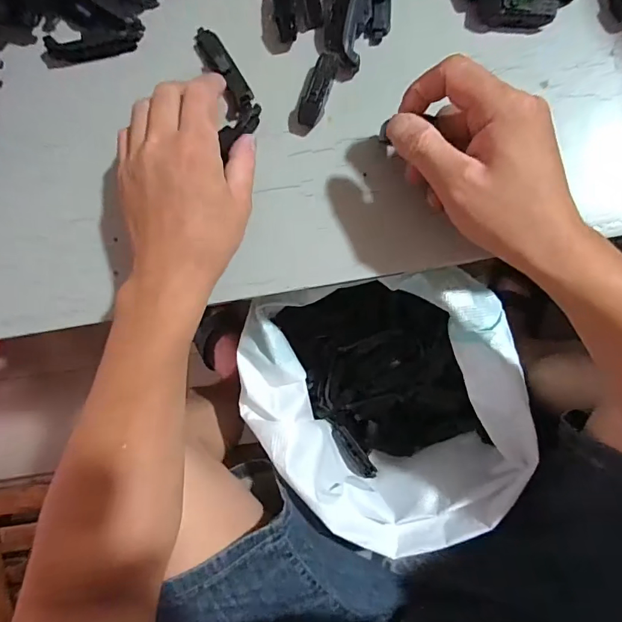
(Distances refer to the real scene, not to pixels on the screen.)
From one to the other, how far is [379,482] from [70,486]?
33.3cm

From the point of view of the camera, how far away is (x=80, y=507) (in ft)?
0.916

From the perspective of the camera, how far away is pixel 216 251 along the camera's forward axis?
287 millimetres

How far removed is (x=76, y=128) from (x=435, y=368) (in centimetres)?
42.7

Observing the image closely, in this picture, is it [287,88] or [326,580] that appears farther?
[326,580]

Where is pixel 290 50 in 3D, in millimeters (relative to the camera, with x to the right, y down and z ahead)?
(-16, -202, 336)

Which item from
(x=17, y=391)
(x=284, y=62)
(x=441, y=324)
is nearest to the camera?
(x=284, y=62)

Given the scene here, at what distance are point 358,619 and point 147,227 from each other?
41.5 centimetres

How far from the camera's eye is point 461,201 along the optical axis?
0.251 m

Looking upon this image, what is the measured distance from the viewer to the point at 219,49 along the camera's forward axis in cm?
33.5

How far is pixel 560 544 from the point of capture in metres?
0.389

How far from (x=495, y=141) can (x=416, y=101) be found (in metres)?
0.062

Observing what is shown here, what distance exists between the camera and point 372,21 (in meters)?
0.322

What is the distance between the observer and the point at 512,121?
23.5cm

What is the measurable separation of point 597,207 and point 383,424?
31.2cm

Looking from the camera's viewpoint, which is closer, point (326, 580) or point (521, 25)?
point (521, 25)

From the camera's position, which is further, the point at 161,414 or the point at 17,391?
the point at 17,391

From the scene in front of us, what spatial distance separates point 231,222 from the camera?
289 mm

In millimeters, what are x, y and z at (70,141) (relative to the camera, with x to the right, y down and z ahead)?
(-202, -143, 364)

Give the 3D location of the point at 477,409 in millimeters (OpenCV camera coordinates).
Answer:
(172, 102, 449)

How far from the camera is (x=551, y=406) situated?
43.9 cm

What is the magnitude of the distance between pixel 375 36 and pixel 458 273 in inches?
8.33

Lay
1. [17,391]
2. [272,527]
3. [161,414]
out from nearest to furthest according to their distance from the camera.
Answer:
1. [161,414]
2. [272,527]
3. [17,391]
